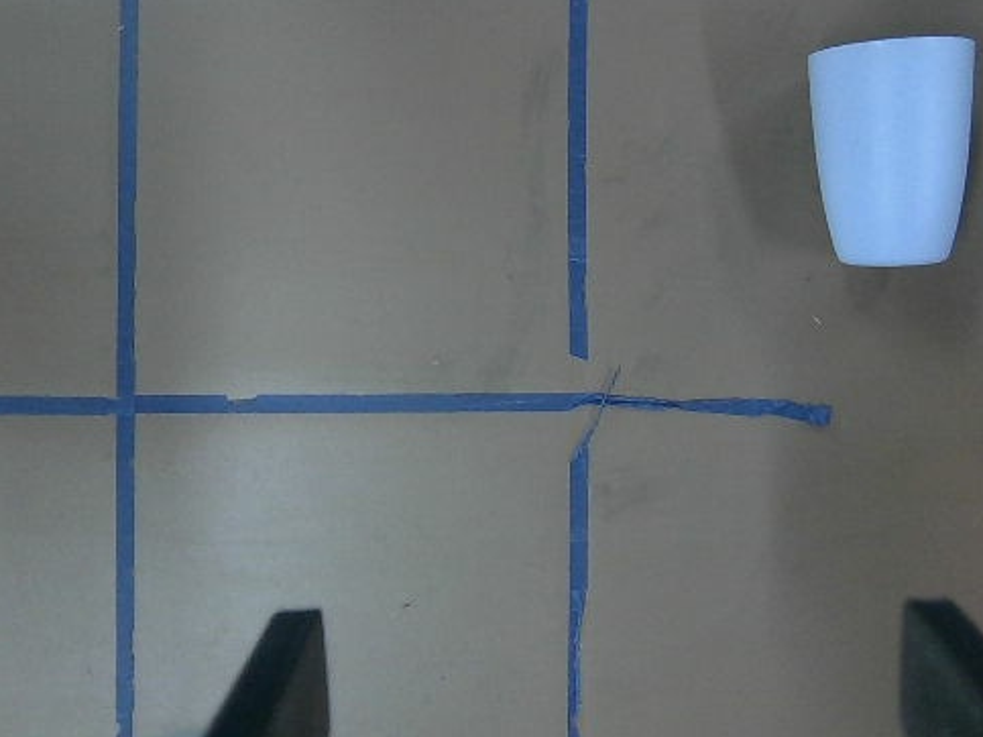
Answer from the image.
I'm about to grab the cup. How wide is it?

7.3 centimetres

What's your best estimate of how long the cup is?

10.9 centimetres

